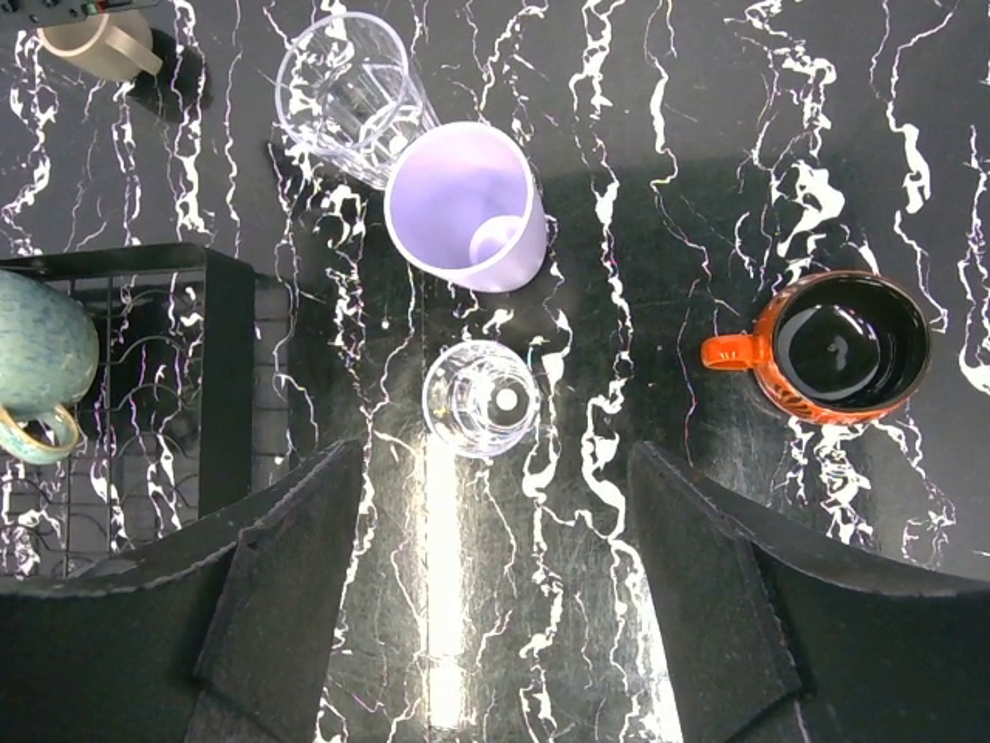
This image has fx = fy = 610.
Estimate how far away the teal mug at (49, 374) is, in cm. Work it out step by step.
Real span ~ 12.5 cm
Edges: (49, 285), (49, 463)
Span in the image = 463 - 285 = 178 px
Depth = focal length * real span / span in the image = 610 * 12.5 / 178 = 42.8 cm
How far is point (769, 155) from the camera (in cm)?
36.8
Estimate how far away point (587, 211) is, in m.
0.393
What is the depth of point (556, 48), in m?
0.405
